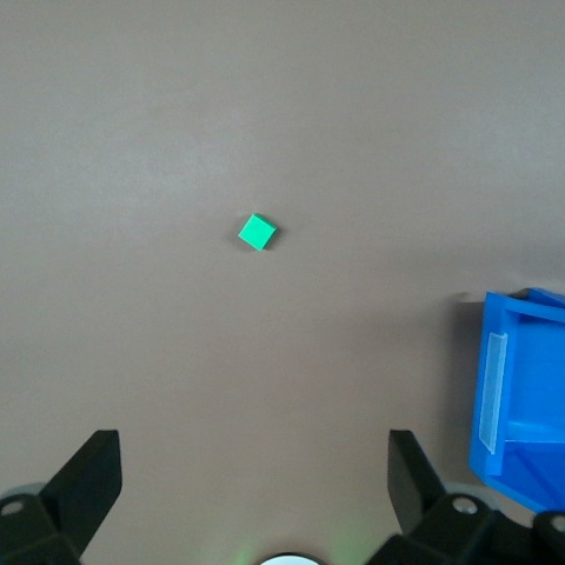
how far from the green cube are the gripper tips right now
Use mm. Tell me briefly.
Answer:
425 mm from the fingertips.
